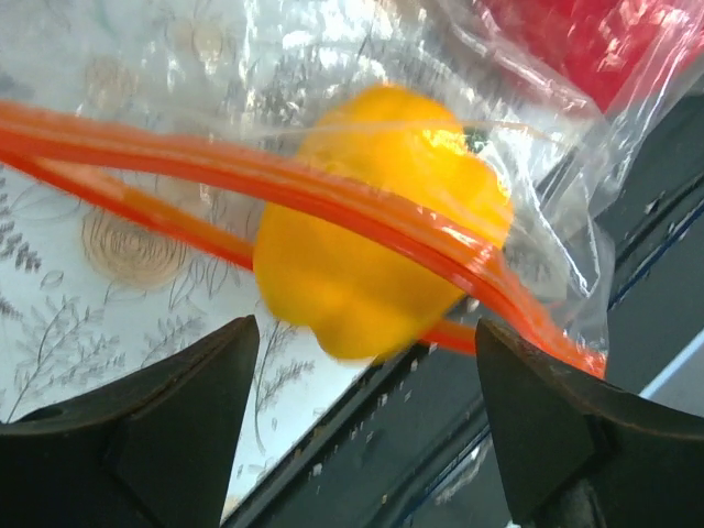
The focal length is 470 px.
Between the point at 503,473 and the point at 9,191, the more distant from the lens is the point at 9,191.
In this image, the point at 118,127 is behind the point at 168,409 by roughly 9 centimeters.
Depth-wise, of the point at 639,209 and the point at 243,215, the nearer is the point at 243,215.
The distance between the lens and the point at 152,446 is 8 centimeters.
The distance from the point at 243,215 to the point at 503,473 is 13 centimeters.
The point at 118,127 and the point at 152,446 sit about 13 centimeters from each other.
